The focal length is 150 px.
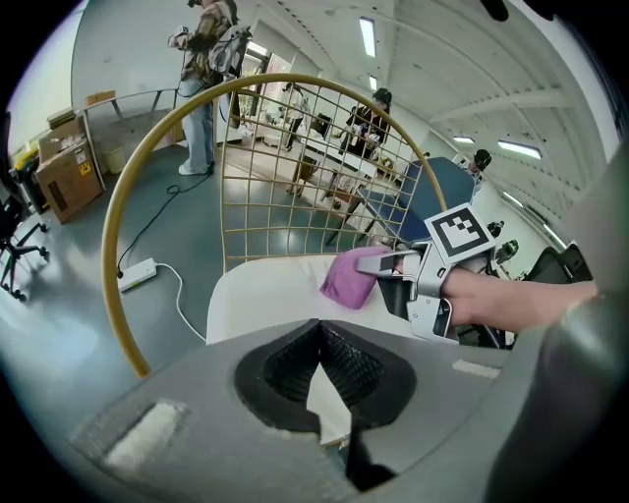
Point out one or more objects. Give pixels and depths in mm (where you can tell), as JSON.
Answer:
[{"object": "cloth", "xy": [347, 278], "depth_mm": 237}, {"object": "seat", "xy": [260, 295]}]

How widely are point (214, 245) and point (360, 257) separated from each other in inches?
30.00

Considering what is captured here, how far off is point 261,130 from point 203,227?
10.432ft

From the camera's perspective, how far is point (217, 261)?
2.104ft

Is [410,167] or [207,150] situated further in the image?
[207,150]

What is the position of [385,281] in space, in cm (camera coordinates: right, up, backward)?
(10.5, -5.0, -21.5)

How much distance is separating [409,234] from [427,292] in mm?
575

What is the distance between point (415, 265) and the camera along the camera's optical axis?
0.533 feet

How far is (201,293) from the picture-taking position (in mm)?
523

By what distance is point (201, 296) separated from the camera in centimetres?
51.6

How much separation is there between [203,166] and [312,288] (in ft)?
4.631

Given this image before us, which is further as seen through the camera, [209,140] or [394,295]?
[209,140]

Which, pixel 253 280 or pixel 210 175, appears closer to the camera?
pixel 253 280

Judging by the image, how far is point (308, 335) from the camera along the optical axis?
0.076m

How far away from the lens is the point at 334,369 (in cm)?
7.7

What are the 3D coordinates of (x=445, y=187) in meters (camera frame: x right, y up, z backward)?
(0.707, 0.346, -0.633)

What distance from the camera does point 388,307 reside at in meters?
0.211

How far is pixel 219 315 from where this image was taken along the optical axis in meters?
0.145
